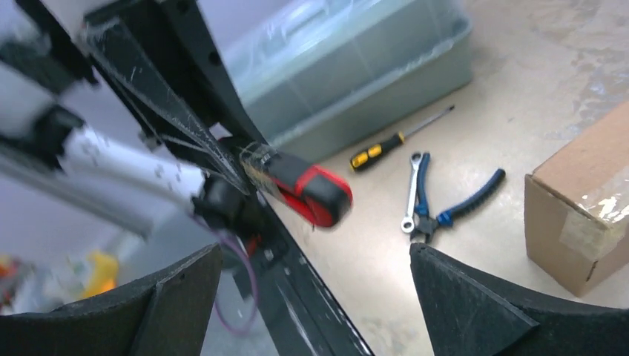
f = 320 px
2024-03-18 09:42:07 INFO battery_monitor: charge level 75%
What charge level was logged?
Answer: 75%
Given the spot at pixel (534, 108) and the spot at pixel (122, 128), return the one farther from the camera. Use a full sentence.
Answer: In terms of distance to the camera, between the spot at pixel (534, 108) and the spot at pixel (122, 128) the larger belongs to the spot at pixel (122, 128).
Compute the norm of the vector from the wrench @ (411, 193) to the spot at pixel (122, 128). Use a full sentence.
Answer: The 3D distance between the wrench @ (411, 193) and the spot at pixel (122, 128) comes to 23.9 inches.
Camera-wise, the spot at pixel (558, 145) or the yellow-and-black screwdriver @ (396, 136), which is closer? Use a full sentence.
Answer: Between the yellow-and-black screwdriver @ (396, 136) and the spot at pixel (558, 145), the nearer to the camera turns out to be the spot at pixel (558, 145).
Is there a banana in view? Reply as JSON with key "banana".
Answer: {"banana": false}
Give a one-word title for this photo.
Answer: Workbench
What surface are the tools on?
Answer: A worn, light-coloured tabletop
